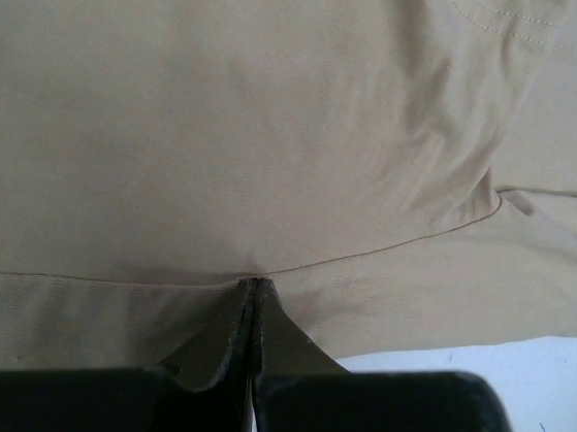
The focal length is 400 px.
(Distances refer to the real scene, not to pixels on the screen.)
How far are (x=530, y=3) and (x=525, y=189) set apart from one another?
83 mm

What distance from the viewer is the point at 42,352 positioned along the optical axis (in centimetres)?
12.4

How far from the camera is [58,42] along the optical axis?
102 millimetres

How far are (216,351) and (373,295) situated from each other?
10.9 centimetres

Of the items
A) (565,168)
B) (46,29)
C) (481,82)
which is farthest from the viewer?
(565,168)

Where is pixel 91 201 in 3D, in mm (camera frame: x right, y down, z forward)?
(-58, -4, 117)

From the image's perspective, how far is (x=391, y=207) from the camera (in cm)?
16.2

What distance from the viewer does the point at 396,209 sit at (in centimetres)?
16.4

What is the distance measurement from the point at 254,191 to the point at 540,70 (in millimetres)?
145

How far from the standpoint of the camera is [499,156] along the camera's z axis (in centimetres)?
18.5

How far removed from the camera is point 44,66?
0.102 meters

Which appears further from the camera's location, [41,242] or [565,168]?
[565,168]

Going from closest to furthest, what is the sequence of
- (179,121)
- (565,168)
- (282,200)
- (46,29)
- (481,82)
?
(46,29) < (179,121) < (282,200) < (481,82) < (565,168)

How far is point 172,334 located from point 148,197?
50 mm

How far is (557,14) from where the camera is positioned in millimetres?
171

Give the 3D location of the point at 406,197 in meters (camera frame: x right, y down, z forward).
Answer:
(0.047, -0.007, 0.163)

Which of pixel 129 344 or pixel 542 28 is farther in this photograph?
pixel 542 28

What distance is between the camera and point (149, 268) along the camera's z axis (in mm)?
131

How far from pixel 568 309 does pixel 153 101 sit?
26.9cm

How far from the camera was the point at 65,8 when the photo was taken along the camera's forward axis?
0.100m

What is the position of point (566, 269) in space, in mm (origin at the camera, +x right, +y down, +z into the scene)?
(163, 32, 237)

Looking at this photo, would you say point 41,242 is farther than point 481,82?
No

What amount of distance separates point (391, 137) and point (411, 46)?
3.3cm
